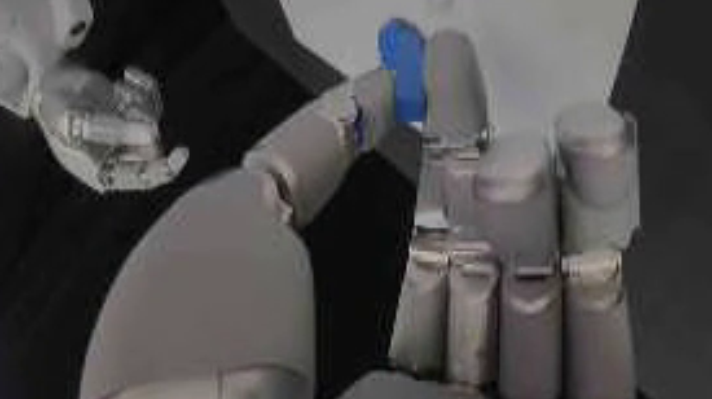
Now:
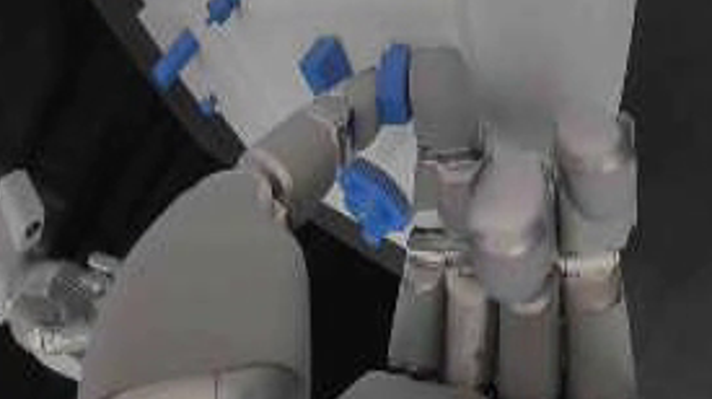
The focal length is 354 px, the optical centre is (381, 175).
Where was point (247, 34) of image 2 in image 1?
out of view
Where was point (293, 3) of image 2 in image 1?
out of view
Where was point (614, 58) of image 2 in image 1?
out of view
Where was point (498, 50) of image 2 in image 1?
out of view
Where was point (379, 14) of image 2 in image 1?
out of view
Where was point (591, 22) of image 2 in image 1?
out of view
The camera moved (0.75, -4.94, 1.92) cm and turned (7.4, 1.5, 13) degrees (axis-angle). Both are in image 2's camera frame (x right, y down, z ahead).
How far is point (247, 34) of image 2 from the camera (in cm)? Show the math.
Match in image 1: out of view, so can't triangulate
Depth by eye ≈ 20.6 cm
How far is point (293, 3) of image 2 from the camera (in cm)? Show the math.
Match in image 1: out of view, so can't triangulate
Depth by eye ≈ 15.3 cm
